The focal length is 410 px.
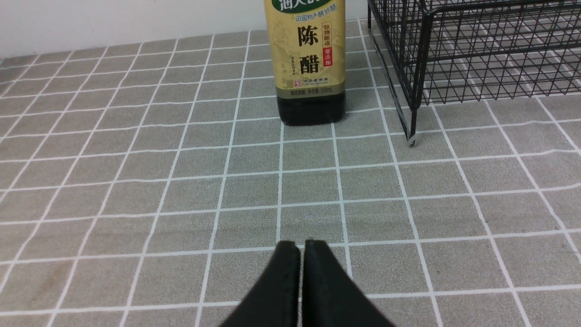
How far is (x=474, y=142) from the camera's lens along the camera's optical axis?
0.34 metres

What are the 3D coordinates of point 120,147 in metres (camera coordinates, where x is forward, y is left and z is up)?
(0.372, 0.155, 0.019)

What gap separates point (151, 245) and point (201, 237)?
0.04 metres

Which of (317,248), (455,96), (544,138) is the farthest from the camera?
(455,96)

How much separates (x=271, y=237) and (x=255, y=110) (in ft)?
0.51

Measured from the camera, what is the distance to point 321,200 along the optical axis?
30.7 centimetres

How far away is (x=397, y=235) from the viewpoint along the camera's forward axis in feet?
0.92

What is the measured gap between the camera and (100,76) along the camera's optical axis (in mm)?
472

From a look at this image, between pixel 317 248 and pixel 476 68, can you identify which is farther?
pixel 476 68

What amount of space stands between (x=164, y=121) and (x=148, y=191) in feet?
0.31

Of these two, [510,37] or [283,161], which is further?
[510,37]

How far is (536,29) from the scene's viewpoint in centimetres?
47.3

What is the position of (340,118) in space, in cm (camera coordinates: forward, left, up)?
(37.6, -4.4, 4.6)

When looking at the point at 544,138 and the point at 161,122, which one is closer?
the point at 544,138

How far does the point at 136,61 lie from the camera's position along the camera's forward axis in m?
0.49

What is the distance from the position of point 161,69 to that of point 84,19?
136 millimetres

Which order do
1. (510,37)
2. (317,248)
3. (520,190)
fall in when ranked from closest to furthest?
(317,248) → (520,190) → (510,37)

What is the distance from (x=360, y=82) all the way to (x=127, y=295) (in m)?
0.29

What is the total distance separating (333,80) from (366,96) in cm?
6.6

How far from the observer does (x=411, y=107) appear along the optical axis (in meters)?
0.32

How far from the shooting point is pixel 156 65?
481mm

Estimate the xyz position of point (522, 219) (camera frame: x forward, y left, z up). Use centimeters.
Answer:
(28.2, -15.7, -3.5)

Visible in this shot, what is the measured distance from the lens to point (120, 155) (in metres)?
0.36
